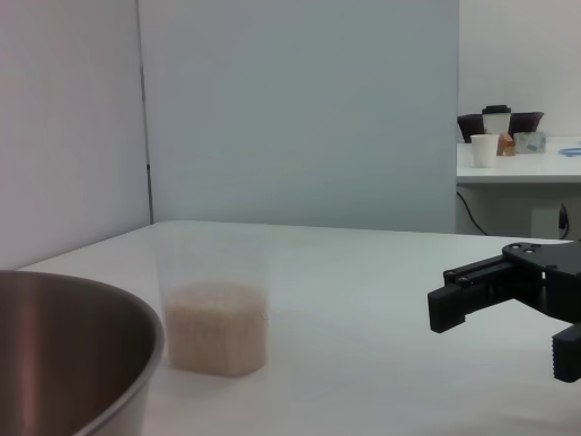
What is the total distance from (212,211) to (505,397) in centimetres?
58.8

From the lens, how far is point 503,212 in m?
1.726

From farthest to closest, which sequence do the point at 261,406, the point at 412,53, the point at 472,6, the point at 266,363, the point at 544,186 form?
1. the point at 472,6
2. the point at 544,186
3. the point at 412,53
4. the point at 266,363
5. the point at 261,406

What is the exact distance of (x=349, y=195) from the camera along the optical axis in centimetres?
85.9

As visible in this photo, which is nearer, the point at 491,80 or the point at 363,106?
the point at 363,106

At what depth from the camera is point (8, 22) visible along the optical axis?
65.5 centimetres

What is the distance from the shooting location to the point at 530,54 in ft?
8.282

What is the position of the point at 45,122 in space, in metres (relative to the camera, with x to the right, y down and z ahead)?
(-0.252, -0.098, 0.712)

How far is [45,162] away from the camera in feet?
2.351

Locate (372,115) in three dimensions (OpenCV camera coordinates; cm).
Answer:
(10.0, -12.4, 82.9)

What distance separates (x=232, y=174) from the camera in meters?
0.887

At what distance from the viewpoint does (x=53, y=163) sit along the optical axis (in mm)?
728

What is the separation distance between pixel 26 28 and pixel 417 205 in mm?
477

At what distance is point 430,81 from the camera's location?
807mm

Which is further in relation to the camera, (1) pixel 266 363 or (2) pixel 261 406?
(1) pixel 266 363

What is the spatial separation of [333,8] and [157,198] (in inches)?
13.21

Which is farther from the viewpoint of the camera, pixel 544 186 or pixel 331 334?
pixel 544 186

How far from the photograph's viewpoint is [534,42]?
2513 millimetres

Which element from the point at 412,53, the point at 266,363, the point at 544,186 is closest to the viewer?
the point at 266,363

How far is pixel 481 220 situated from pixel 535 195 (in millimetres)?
144

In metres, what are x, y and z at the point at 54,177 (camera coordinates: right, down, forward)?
(-0.249, -0.043, 0.732)

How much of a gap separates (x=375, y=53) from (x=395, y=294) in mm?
360

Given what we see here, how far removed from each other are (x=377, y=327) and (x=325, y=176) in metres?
0.398
